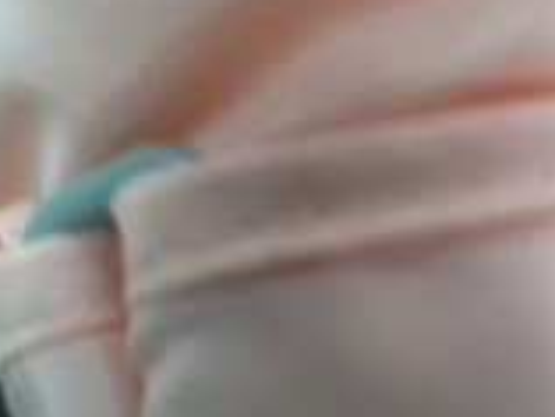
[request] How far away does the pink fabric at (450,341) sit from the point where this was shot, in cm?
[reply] 4.7 cm.
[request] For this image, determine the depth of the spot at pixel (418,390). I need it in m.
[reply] 0.048 m.
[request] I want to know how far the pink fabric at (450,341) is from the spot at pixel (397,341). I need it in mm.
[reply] 3 mm.
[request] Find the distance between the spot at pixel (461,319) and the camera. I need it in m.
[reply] 0.047 m.
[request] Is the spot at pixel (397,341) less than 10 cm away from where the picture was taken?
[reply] Yep.
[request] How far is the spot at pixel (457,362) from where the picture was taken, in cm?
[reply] 4.7 cm.
